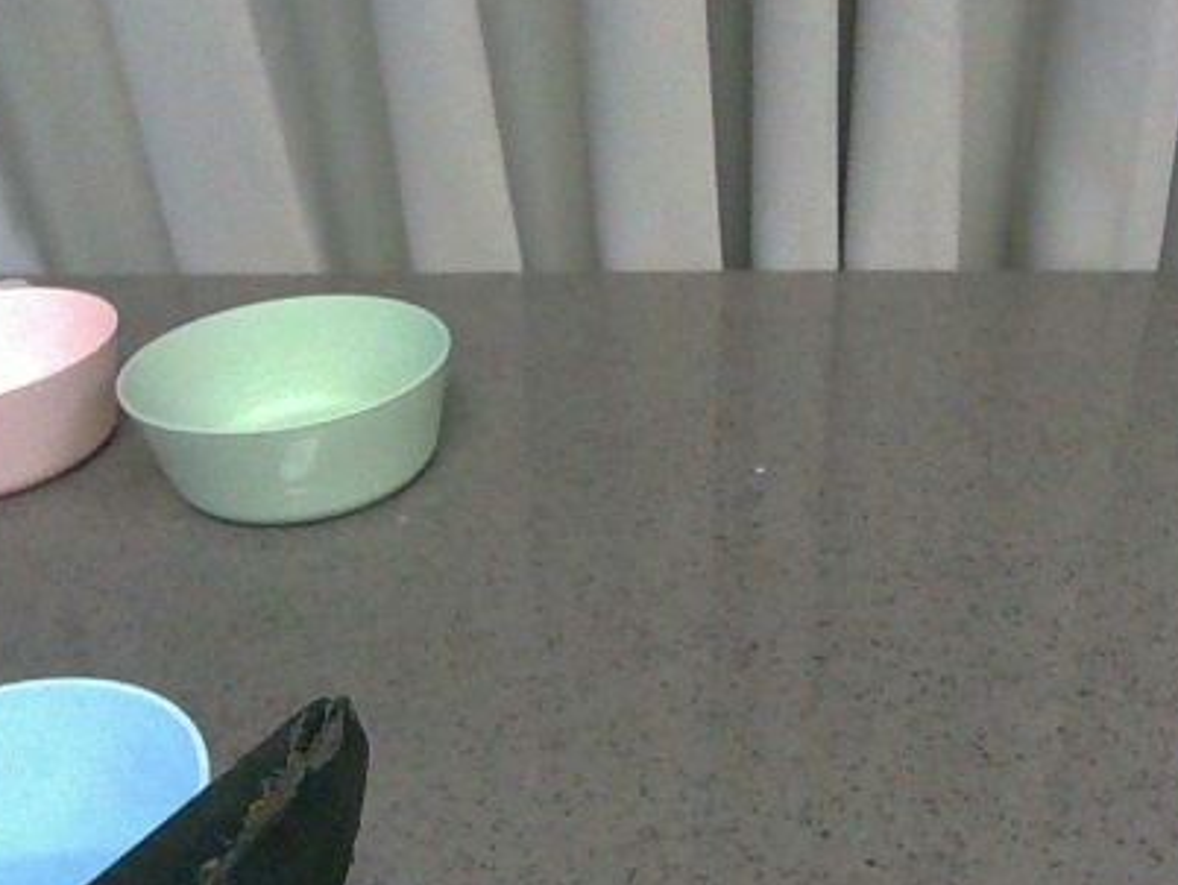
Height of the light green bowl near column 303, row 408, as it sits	45 millimetres
